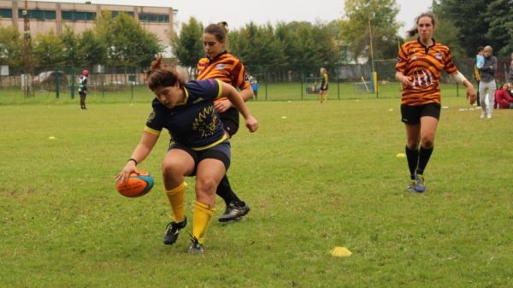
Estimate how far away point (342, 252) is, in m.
5.367
